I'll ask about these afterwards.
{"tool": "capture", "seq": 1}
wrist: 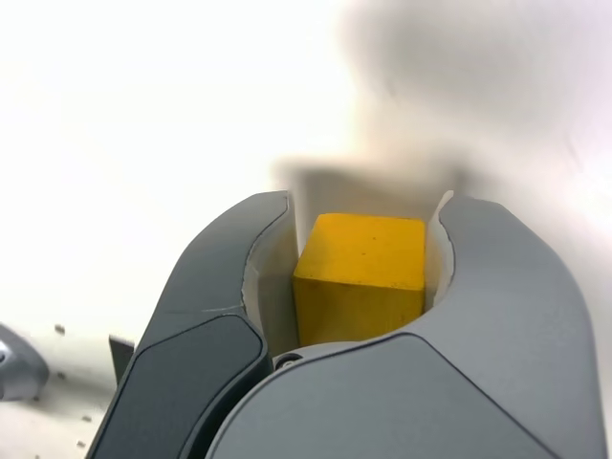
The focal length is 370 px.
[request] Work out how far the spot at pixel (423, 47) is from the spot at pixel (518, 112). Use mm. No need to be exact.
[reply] 44 mm
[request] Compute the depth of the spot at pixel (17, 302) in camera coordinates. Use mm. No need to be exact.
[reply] That's 274 mm.
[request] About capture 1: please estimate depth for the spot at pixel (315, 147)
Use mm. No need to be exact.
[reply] Estimated at 164 mm.
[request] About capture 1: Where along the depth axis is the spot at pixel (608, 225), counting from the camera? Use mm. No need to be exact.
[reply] Its depth is about 159 mm.
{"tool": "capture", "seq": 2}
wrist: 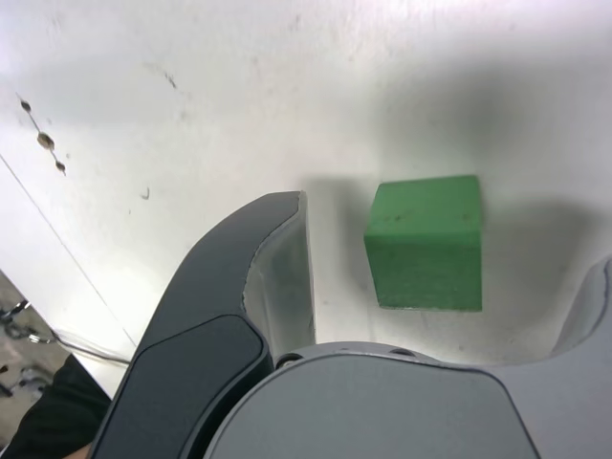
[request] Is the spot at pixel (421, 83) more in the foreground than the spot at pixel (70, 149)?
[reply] Yes.
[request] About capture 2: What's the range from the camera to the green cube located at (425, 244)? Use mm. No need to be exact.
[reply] It's roughly 128 mm from the lens.
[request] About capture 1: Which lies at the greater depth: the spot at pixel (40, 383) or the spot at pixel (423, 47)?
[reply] The spot at pixel (40, 383) is the farther one.
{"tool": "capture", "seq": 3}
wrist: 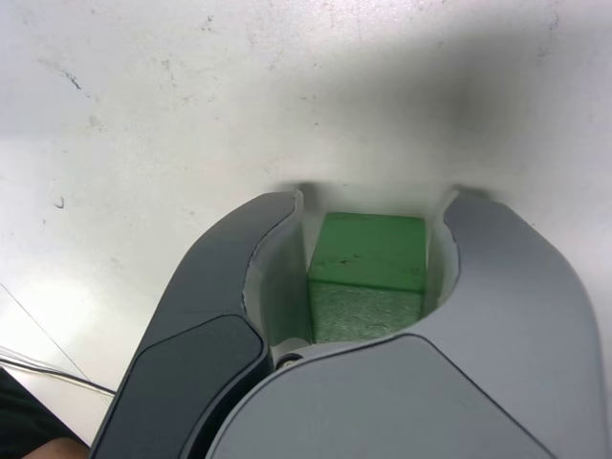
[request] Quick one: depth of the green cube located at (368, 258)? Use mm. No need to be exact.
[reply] Looks like 129 mm.
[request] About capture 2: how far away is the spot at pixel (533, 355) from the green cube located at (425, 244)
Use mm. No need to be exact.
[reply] They're about 127 mm apart.
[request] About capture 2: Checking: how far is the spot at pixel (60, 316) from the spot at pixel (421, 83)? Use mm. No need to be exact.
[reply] Approximately 382 mm.
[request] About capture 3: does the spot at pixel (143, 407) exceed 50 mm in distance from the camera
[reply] Yes.
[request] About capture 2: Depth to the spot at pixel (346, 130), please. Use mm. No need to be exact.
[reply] Approximately 159 mm.
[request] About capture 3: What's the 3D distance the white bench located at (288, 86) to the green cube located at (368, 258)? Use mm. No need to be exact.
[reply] roughly 66 mm
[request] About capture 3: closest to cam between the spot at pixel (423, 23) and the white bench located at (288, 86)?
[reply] The spot at pixel (423, 23) is the nearer one.
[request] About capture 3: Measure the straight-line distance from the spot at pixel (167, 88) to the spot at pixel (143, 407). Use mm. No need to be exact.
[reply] Roughly 116 mm in a straight line.
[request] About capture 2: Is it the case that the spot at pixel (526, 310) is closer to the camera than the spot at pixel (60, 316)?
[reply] Yes.
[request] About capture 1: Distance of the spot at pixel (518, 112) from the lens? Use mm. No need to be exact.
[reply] Looks like 141 mm.
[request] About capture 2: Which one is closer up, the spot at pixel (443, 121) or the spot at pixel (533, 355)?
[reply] Closer: the spot at pixel (443, 121)
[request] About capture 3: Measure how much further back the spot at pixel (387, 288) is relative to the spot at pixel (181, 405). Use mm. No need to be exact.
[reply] By about 56 mm.
